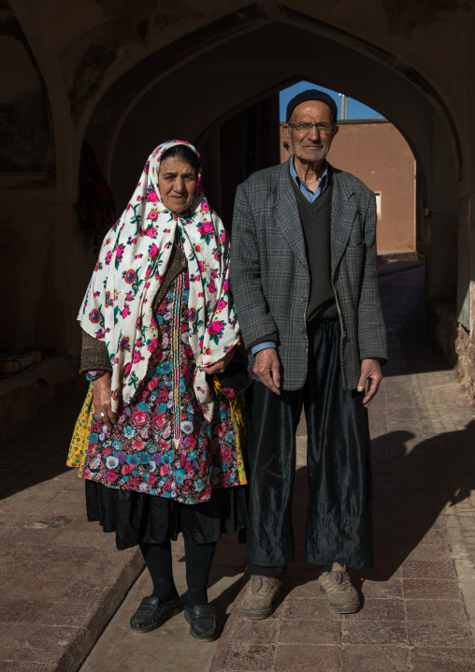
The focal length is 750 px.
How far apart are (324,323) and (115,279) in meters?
0.78

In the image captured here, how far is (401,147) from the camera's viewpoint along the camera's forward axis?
20.8 metres

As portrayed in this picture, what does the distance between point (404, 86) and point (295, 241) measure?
730 cm

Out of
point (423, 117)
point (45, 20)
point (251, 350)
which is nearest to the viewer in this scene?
point (251, 350)

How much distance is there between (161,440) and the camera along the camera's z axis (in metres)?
2.70

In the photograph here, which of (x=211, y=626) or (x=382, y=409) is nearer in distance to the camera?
(x=211, y=626)

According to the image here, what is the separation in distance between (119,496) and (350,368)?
38.4 inches

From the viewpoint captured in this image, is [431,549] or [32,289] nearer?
[431,549]

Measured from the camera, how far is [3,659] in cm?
264

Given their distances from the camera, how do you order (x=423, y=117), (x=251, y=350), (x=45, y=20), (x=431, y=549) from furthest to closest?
(x=423, y=117)
(x=45, y=20)
(x=431, y=549)
(x=251, y=350)

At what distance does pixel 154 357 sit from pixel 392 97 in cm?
758

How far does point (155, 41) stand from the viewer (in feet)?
22.6

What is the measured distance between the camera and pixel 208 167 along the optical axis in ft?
41.7

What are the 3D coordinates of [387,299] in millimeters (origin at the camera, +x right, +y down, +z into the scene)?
(2435, -584, 12109)

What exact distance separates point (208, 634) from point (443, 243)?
23.3ft

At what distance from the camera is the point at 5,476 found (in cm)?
478

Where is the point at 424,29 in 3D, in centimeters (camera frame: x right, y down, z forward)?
(162, -267, 650)

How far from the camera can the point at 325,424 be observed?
283cm

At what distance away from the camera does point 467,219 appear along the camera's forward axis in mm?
6551

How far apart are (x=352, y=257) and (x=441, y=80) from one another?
4607mm

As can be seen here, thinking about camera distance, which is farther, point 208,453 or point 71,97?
point 71,97

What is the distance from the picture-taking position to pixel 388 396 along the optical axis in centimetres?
677

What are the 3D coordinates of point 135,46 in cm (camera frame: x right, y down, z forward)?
(-94, -266, 686)
